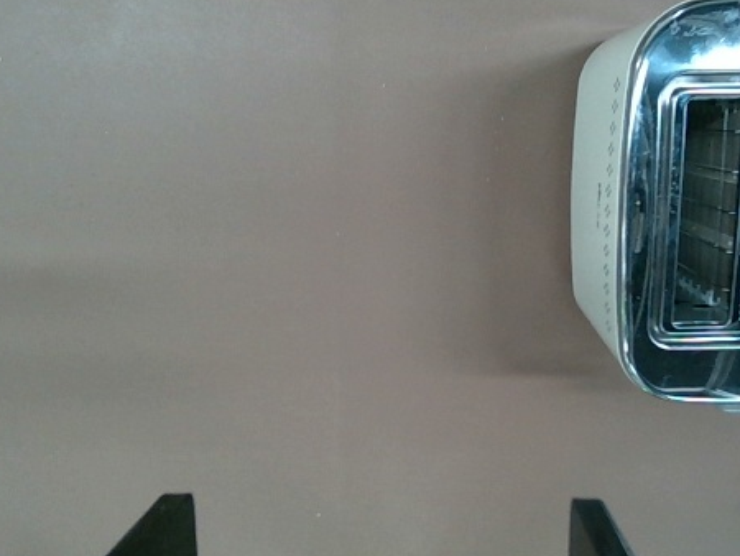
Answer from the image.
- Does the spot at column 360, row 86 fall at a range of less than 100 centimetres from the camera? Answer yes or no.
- Yes.
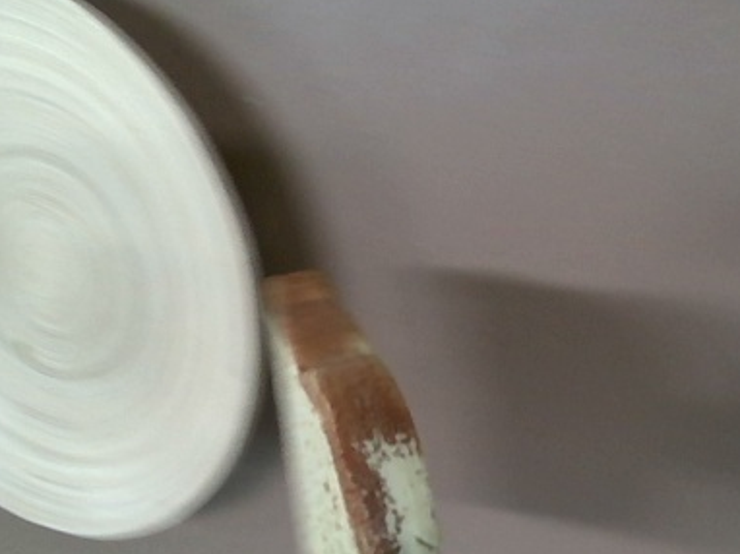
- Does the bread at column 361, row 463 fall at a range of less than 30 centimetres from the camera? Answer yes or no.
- Yes.
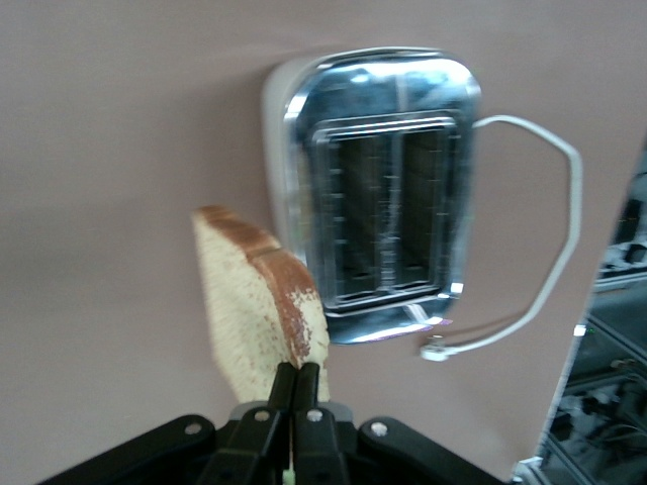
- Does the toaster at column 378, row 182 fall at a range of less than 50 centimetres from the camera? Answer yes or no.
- Yes.
